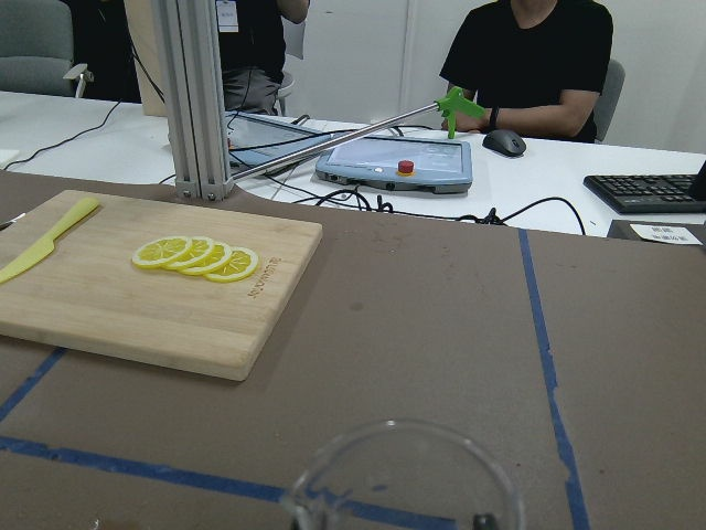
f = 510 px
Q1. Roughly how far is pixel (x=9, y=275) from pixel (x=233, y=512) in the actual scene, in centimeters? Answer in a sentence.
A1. A straight line from pixel (x=9, y=275) to pixel (x=233, y=512) would be 32 centimetres long.

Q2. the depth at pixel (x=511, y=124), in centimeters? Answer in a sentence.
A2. In this image, the depth of pixel (x=511, y=124) is roughly 146 centimetres.

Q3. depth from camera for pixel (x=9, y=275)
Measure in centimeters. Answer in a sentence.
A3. Looking through the camera, pixel (x=9, y=275) is about 47 centimetres away.

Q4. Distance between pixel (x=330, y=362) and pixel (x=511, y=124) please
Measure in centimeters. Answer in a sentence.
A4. Measured point to point, pixel (x=330, y=362) and pixel (x=511, y=124) are 124 centimetres apart.

